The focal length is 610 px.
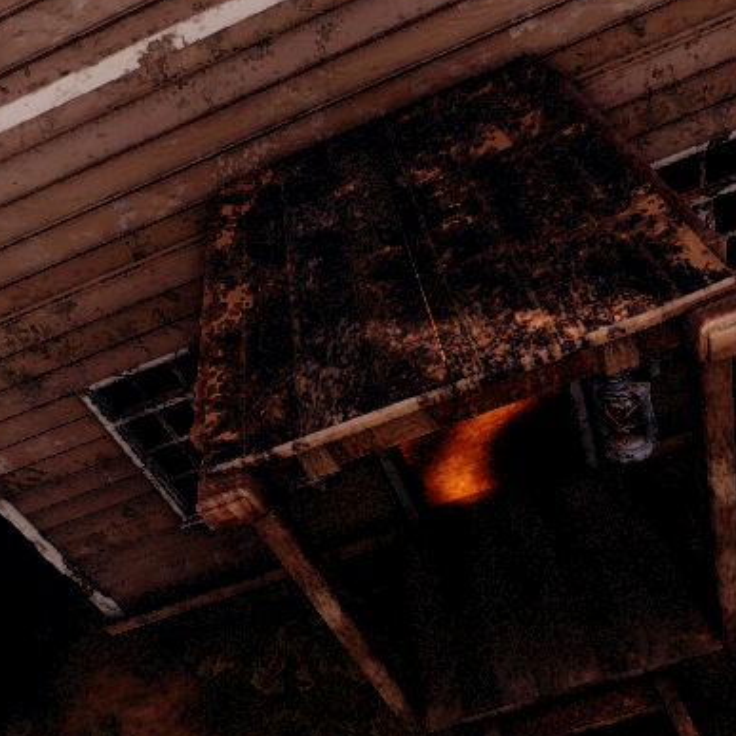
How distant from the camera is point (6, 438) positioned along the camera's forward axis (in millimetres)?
4900

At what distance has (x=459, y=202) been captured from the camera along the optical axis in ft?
9.59

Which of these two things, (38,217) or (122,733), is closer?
(38,217)

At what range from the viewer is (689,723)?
334 cm

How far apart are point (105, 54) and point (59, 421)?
262cm

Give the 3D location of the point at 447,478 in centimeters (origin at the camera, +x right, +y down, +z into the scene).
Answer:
(80, 110, 584)

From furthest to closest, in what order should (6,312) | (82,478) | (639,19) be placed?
(82,478)
(6,312)
(639,19)

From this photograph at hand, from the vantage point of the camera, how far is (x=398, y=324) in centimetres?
248

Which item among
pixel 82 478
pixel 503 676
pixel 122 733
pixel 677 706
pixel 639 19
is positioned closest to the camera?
pixel 677 706

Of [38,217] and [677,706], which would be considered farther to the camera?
[38,217]

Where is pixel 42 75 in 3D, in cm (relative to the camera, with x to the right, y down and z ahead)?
(-180, -161, 372)

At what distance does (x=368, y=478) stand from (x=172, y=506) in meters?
1.73

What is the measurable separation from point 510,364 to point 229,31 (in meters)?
2.69

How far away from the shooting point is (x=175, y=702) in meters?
5.79

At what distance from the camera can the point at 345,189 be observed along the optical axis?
3.41 metres

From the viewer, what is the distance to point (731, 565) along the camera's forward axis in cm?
334

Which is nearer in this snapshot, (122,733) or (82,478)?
(82,478)

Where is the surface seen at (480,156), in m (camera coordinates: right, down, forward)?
(0.57, -1.03, 3.13)

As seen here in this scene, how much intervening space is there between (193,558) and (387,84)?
429 cm

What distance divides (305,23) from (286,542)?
9.39 ft

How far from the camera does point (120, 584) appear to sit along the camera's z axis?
5801 mm

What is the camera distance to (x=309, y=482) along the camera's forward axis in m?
5.14

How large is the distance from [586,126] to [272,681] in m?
5.21
